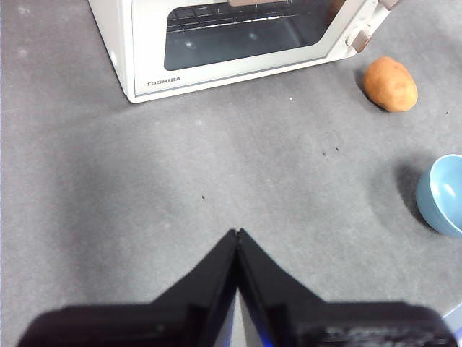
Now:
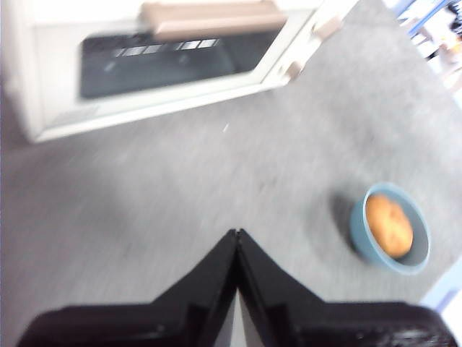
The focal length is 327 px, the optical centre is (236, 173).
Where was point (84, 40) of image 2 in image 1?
[172, 12]
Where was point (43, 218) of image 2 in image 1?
[137, 168]
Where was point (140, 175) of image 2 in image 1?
[213, 138]
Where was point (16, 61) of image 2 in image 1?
[121, 32]
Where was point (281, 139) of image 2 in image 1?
[347, 109]
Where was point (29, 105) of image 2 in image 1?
[129, 71]
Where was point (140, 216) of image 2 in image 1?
[212, 172]
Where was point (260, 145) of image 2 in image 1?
[325, 115]
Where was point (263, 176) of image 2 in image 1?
[326, 144]
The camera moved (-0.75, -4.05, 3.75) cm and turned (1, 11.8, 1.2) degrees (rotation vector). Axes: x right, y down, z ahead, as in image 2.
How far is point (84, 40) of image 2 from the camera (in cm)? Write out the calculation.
Same point in image 1: (172, 12)
Lens distortion: small
Corrected for the turn = (172, 12) rotated by (-1, -11.8, -1.2) degrees = (95, 11)
Shift in y = 11 - 40 = -29 px
Pixels from centre = 11 - 173 = -162 px
Depth = (focal length * move down - pixels from centre * move ahead) / shift = (327 * (-4.05) - (-162) * 3.75) / (-29) = (-1324.35 - (-607.5)) / (-29) = -716.85 / (-29) = 24.7 cm
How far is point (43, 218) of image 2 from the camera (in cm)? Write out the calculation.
Same point in image 1: (137, 168)
Lens distortion: small
Corrected for the turn = (137, 168) rotated by (-1, -11.8, -1.2) degrees = (57, 177)
Shift in y = 177 - 218 = -41 px
Pixels from centre = 177 - 173 = 4 px
Depth = (focal length * move down - pixels from centre * move ahead) / shift = (327 * (-4.05) - 4 * 3.75) / (-41) = (-1324.35 - 15) / (-41) = -1339.35 / (-41) = 32.7 cm
